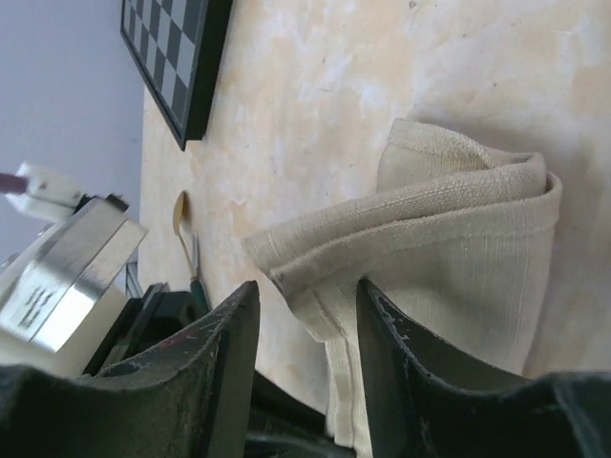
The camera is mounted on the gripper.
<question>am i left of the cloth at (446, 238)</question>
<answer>Yes</answer>
